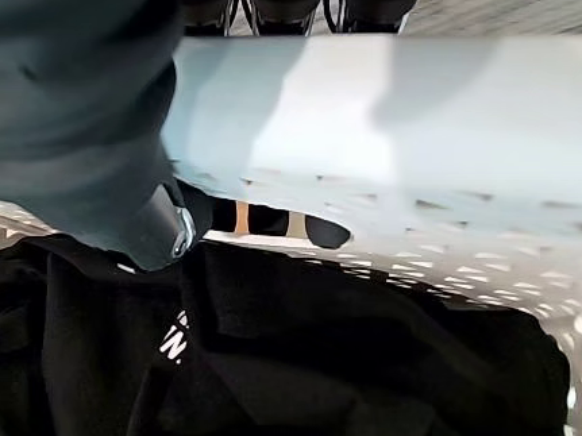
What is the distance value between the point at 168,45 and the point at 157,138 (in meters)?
0.02

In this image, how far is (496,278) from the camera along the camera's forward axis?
12.3cm

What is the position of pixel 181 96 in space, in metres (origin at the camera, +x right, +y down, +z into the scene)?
(-0.018, -0.019, 0.067)

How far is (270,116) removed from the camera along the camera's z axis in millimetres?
65

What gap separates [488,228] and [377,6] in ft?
0.14

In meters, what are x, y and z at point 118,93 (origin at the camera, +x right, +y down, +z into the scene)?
(-0.020, -0.015, 0.049)

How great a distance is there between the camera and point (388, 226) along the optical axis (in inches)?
3.53

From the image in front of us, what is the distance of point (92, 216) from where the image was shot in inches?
2.58

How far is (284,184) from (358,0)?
0.03 meters

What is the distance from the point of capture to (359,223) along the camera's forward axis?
9.3cm

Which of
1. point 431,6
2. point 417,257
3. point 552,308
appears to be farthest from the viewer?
point 431,6

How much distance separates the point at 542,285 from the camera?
0.393ft

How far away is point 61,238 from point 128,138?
0.14 metres

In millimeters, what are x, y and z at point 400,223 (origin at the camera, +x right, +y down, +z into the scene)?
(21, 1, 87)

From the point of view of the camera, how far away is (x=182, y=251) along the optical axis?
95 millimetres

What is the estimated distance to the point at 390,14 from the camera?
85 millimetres

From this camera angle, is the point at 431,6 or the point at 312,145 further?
the point at 431,6

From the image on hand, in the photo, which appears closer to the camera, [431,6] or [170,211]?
[170,211]

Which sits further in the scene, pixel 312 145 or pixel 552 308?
pixel 552 308

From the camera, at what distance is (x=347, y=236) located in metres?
0.11

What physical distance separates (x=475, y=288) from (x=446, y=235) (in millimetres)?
59

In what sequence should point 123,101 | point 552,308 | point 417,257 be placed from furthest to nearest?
point 552,308
point 417,257
point 123,101

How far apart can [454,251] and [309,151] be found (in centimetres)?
5.4
